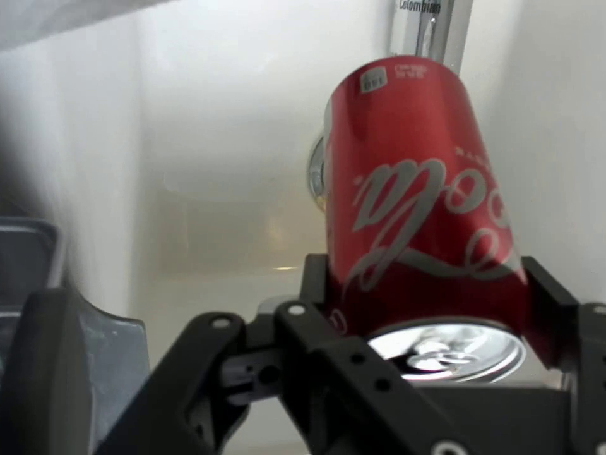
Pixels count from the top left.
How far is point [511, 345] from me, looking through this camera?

I'd say 5.3 inches.

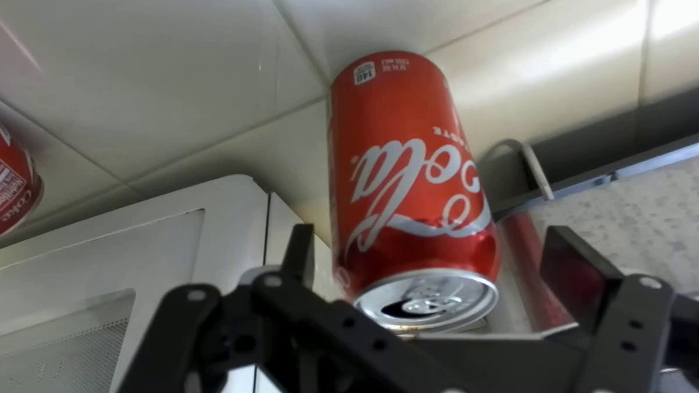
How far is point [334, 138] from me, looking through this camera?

I'd say 7.5 inches.

